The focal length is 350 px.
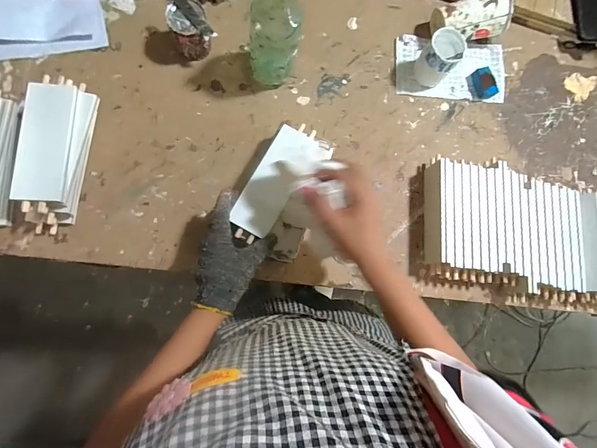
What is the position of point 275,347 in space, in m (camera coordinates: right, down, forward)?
(-0.022, 0.121, 0.340)

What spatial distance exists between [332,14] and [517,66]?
0.408 metres

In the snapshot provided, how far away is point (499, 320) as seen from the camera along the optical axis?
1493 millimetres

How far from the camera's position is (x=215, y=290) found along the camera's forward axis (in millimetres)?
472

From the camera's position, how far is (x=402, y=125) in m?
0.659

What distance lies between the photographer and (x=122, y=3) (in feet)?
2.078

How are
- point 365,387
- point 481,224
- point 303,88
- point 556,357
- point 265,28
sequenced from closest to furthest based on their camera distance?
point 365,387 < point 265,28 < point 481,224 < point 303,88 < point 556,357

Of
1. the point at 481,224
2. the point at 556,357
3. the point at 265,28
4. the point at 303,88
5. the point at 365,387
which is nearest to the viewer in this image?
the point at 365,387

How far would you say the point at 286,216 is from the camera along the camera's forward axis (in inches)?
21.27

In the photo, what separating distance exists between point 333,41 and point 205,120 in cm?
29.1

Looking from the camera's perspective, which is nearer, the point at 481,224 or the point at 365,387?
the point at 365,387

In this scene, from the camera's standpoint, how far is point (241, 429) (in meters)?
0.228

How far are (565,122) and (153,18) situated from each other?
0.844 metres

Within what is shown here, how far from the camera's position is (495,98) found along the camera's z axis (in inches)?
27.19

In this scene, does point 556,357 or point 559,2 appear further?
point 556,357

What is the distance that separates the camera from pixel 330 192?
0.426 meters

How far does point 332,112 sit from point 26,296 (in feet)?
4.444

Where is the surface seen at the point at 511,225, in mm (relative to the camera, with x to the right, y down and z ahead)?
(367, 2, 578)

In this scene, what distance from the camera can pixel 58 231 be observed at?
1.845 feet

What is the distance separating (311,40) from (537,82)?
0.491m

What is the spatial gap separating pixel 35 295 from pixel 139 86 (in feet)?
3.638

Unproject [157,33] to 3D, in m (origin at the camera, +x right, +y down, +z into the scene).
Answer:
(-0.252, -0.343, 0.633)

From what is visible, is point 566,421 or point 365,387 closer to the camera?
point 365,387
